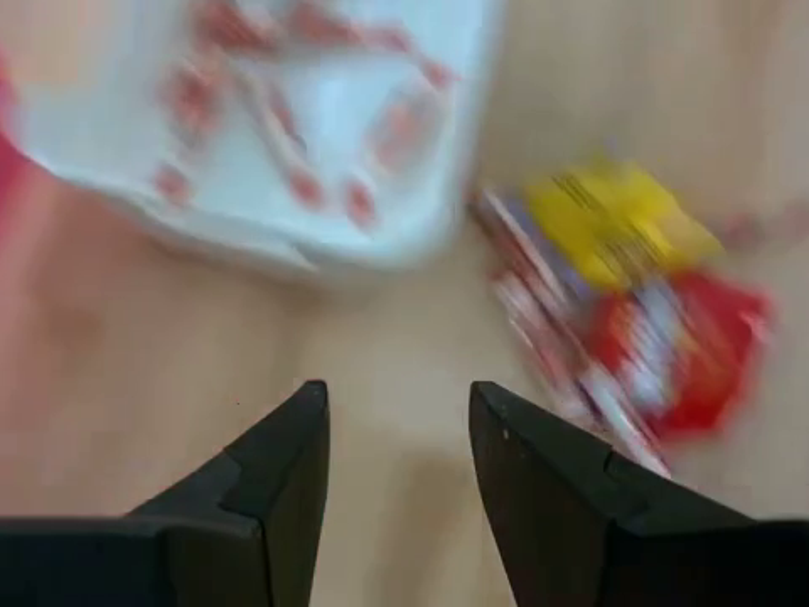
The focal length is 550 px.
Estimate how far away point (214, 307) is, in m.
0.24
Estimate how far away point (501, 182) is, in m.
0.26
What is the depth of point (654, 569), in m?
0.05
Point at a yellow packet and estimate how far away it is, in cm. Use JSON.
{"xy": [610, 218], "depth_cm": 23.2}
